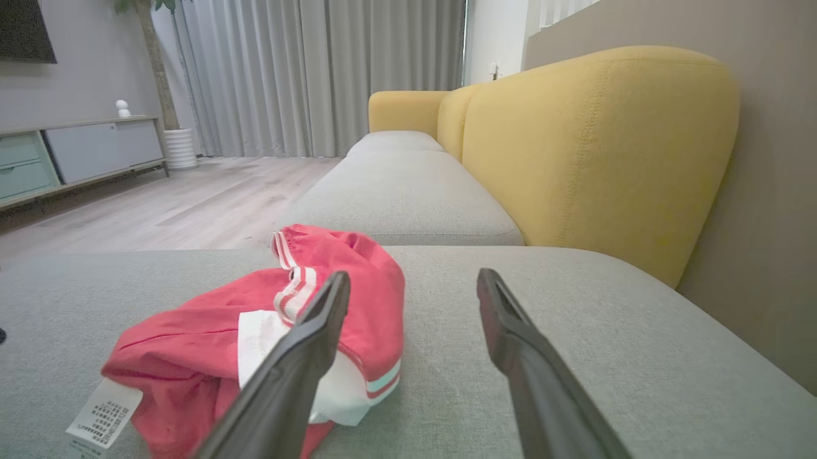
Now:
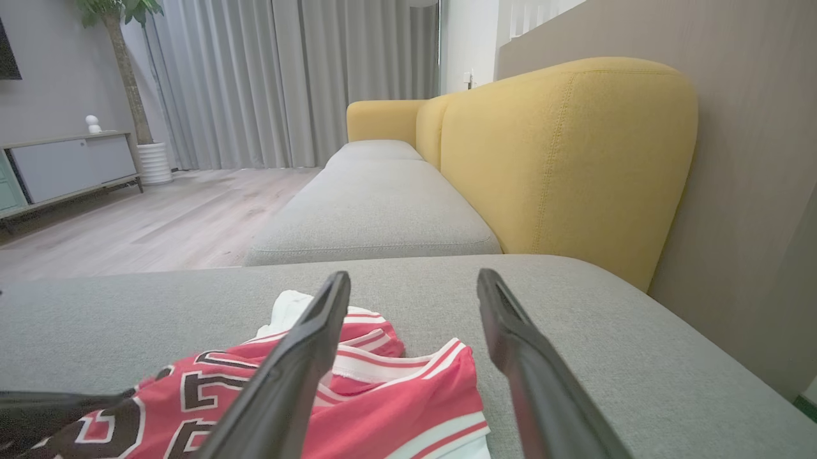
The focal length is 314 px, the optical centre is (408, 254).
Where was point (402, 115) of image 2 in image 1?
[424, 106]
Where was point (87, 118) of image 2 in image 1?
[117, 103]
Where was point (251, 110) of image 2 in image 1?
[274, 98]
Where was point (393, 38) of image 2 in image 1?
[418, 28]
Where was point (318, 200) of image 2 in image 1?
[340, 187]
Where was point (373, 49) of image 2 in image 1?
[397, 39]
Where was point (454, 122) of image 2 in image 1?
[479, 112]
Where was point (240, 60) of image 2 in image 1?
[265, 48]
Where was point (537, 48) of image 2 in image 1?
[568, 37]
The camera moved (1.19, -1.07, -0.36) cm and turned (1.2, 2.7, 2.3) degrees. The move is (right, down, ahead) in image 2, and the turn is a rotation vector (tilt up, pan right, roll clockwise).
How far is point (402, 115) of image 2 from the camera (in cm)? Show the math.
Same point in image 1: (424, 106)
Lens distortion: small
With the camera's turn undone = (424, 106) rotated by (-1.2, -2.7, -2.3) degrees = (403, 114)
Parallax in x = 403 - 402 = 1 px, too small to triangulate
Depth by eye: about 269.6 cm
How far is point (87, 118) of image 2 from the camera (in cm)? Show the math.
Same point in image 1: (117, 103)
Lens distortion: too large to triangulate
Depth by eye: about 232.2 cm
